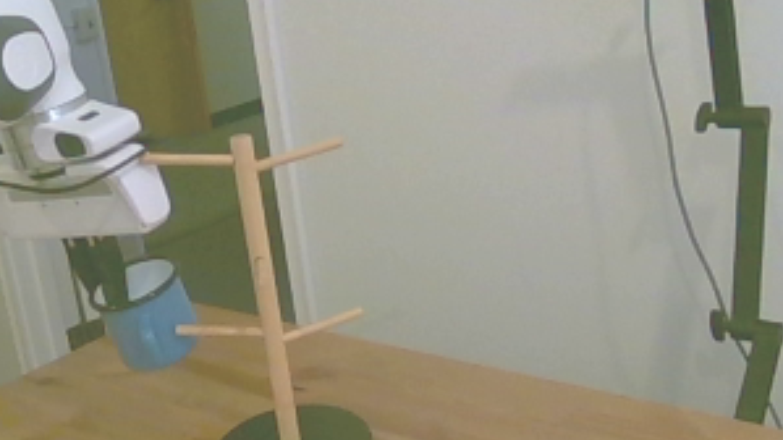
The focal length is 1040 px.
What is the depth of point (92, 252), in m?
0.966
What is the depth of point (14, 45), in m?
0.822
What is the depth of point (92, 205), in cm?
92.9
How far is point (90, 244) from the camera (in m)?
0.963
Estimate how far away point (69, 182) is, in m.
0.936
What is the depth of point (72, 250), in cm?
98.0
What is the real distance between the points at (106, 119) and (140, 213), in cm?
8.9
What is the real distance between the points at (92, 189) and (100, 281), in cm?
10.2
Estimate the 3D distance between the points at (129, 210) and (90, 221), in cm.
5.4
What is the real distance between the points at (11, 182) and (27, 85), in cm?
17.4
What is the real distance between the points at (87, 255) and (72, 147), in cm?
12.7
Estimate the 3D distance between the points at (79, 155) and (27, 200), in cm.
11.6
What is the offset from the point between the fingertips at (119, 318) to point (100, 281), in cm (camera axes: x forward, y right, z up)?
-2.6, -1.2, 3.8
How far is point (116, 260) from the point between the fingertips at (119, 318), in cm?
6.2
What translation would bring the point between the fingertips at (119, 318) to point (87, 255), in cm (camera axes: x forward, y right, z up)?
-3.2, -2.3, 6.3
